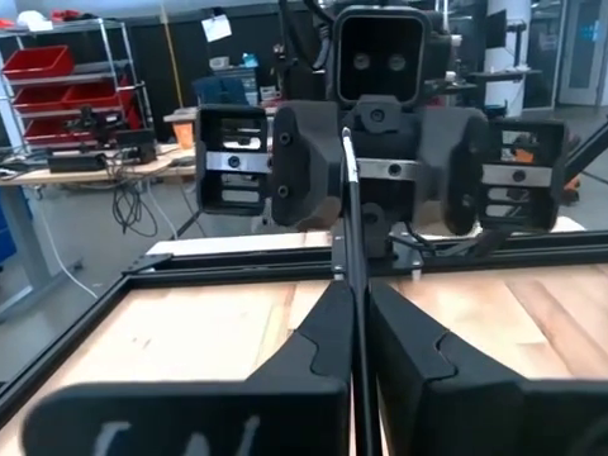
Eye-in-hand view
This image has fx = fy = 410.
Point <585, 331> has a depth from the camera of 41 cm.
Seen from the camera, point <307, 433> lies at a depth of 4 cm.
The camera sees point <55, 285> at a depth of 257 cm.
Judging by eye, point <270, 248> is 66 cm from the camera.
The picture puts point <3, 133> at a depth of 430 cm.
